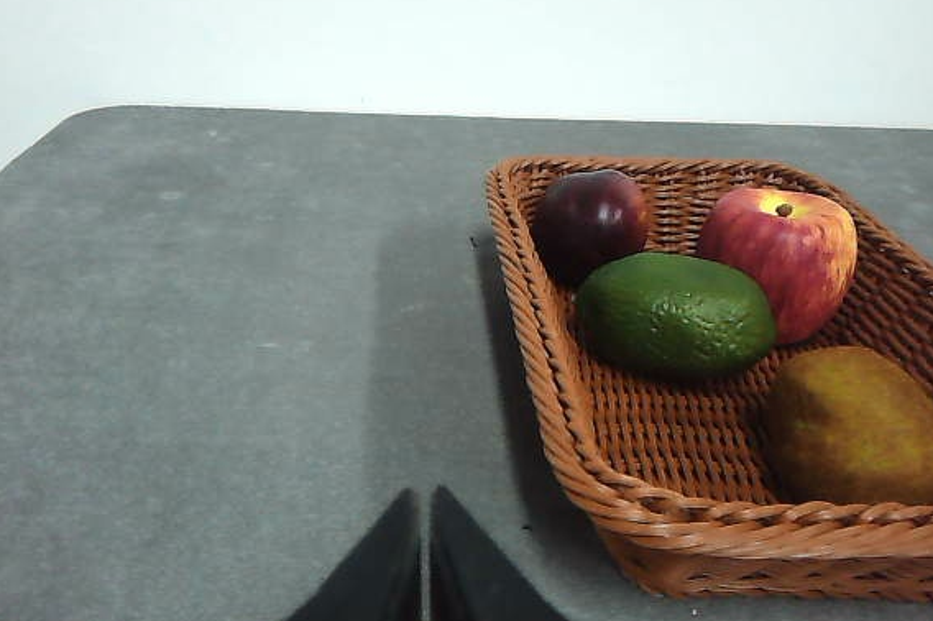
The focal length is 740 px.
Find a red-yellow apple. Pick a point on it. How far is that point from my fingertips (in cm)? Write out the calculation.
Where the fingertips would meet: pixel (432, 510), depth ~ 12.3 cm
Red-yellow apple: pixel (781, 253), depth ~ 33.3 cm
Forward = object depth - fingertip depth = 33.3 - 12.3 = 21.0 cm
Right of the fingertips ~ 15.7 cm
Down from the fingertips ~ -6.4 cm
Total distance = sqrt(forward**2 + right**2 + down**2) = sqrt(21.0**2 + 15.7**2 + (-6.4)**2) = 27.0 cm
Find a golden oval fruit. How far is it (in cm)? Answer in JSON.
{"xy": [854, 426], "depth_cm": 25.2}
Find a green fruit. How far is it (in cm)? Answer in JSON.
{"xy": [675, 314], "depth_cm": 31.0}
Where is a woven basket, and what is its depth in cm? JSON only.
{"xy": [659, 503], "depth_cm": 20.4}
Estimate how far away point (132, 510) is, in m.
0.273
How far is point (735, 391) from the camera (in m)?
0.333
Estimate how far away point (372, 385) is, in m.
0.344
